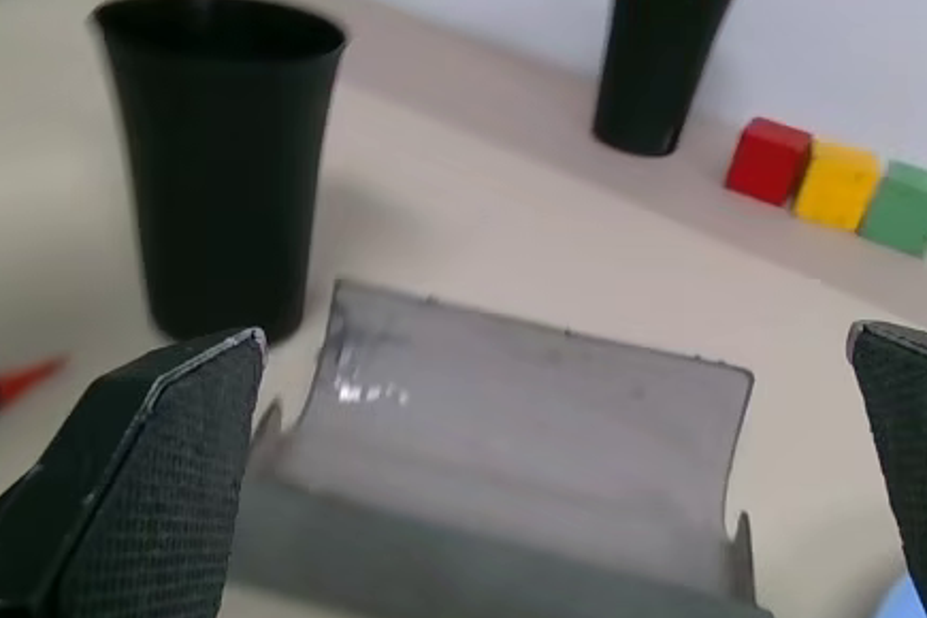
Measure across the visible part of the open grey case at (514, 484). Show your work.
True size ≈ 15.9 cm
Endpoints: (265, 419), (752, 546)
Size in the image = √((752 − 265)² + (546 − 419)²) = 503 px
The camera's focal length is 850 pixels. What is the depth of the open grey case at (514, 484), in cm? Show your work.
Depth = focal length × true size / size in the image = 850 × 15.9 / 503 = 26.9 cm
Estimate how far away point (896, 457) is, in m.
0.091
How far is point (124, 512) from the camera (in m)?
0.065
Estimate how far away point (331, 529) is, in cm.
20.9
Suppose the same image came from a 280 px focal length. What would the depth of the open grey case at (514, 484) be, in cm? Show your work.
Depth = focal length × true size / size in the image = 280 × 15.9 / 503 = 8.9 cm
